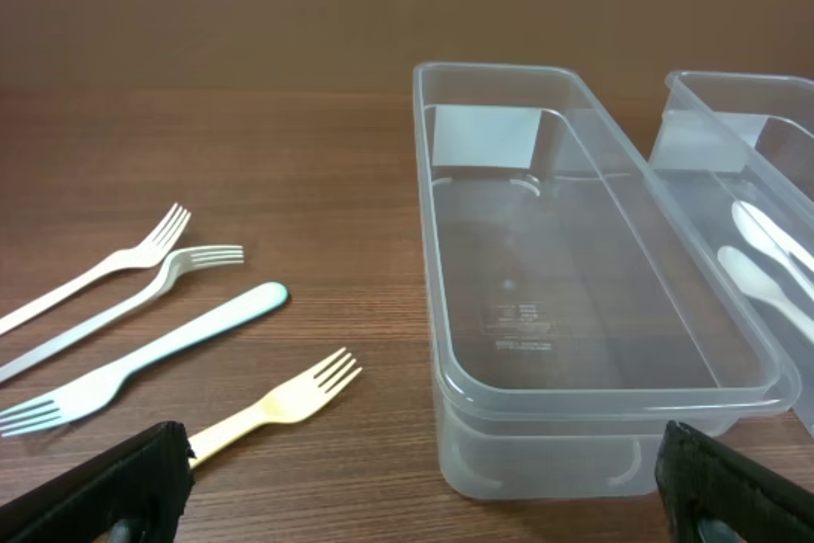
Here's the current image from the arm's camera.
Question: If the image were flipped top to bottom before planning, on which side, right or left, would the container at pixel column 600, row 338 appear?
Answer: right

Question: If an object sitting exactly at the photo's centre swapped places with the container at pixel column 600, row 338, which way would that object move, right or left?
Answer: right

